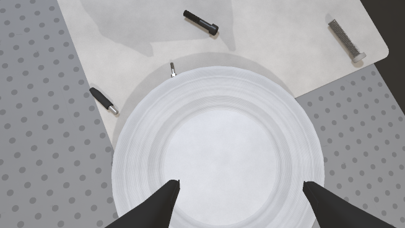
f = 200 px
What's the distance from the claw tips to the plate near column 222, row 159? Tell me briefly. 11.0 cm, roughly.
